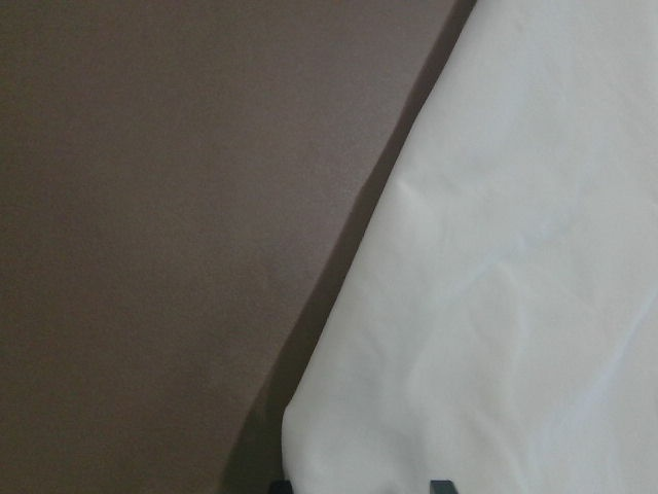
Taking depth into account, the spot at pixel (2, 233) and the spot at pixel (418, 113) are one hundred forty-nine millimetres apart.
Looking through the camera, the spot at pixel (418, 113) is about one hundred ninety-four millimetres away.
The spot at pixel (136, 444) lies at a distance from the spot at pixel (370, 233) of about one hundred millimetres.
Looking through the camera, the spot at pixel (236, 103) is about one hundred fifty-four millimetres away.
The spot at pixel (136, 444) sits one hundred thirty-two millimetres from the camera.
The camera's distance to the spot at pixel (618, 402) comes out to two hundred forty-eight millimetres.
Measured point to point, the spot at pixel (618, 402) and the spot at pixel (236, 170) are two hundred twenty-nine millimetres apart.
